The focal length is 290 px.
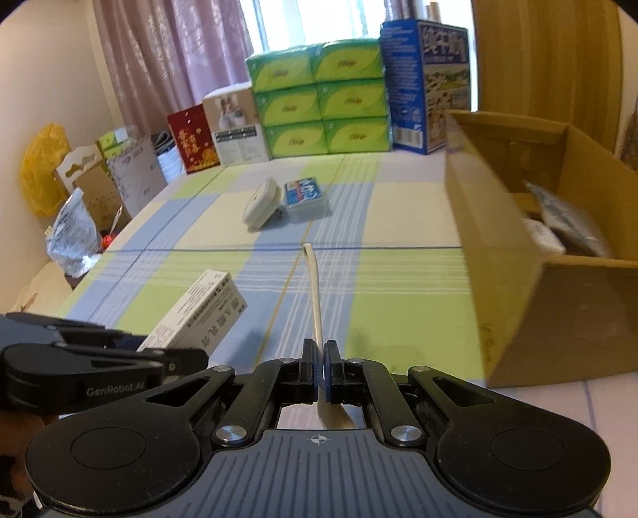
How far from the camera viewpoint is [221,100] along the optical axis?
54.1 centimetres

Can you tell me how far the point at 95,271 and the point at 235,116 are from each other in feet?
1.397

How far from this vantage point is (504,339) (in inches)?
6.45

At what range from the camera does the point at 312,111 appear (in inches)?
21.10

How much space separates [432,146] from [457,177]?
27.1 cm

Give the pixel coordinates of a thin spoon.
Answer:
(315,295)

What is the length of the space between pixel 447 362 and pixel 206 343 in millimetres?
191

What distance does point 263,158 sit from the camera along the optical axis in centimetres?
62.6

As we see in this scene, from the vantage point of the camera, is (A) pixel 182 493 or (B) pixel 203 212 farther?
(B) pixel 203 212

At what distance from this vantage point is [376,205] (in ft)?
1.371

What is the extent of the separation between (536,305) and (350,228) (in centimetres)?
27.9

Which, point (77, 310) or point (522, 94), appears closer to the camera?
point (77, 310)

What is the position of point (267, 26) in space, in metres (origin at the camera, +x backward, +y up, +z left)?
(-1.191, 1.361, 0.274)

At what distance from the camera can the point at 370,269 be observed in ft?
1.059

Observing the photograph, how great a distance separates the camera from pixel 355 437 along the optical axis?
5.6 cm

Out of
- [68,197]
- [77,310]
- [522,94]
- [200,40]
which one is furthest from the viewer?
[200,40]

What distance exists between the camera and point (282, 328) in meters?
0.281

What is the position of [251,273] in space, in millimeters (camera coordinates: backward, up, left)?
(-353, 3, 80)
